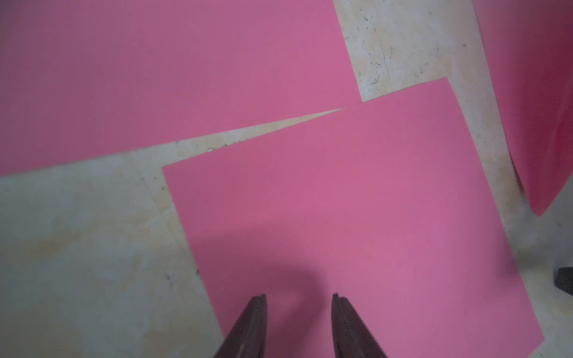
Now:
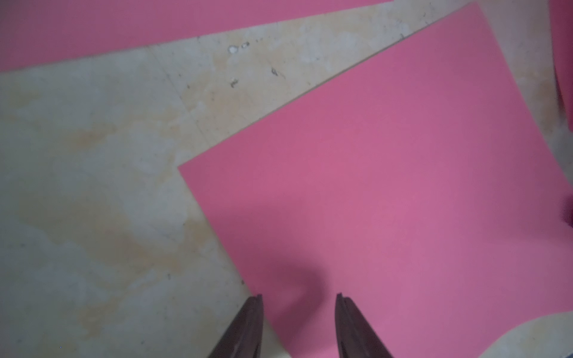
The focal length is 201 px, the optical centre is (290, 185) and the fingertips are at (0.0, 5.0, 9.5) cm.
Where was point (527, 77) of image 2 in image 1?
[487, 163]
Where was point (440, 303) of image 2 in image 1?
out of view
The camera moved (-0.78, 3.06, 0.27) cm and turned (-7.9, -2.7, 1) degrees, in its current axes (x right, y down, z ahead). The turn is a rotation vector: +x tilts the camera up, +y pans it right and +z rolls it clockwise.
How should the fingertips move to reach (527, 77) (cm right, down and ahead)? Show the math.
In image 1: (487, 163)
Lens distortion: small, but non-square pixels can throw off triangulation
Depth ~ 13.0 cm
Right of the camera ~ 15.4 cm
Down from the camera ~ -6.7 cm
From the fingertips = (right, down, depth) - fingertips = (15.4, -6.7, 13.0) - (0.0, 5.0, 9.5) = (15.4, -11.7, 3.5) cm
Between the fingers? no
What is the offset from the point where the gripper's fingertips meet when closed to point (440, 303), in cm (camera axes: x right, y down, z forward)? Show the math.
In image 1: out of view, so can't triangulate
Depth ~ 12.1 cm
Right of the camera ~ 9.0 cm
Down from the camera ~ 6.6 cm
From the fingertips = (right, down, depth) - fingertips = (9.0, 6.6, 12.1) - (0.0, 5.0, 9.5) = (9.0, 1.6, 2.6) cm
Between the fingers? no
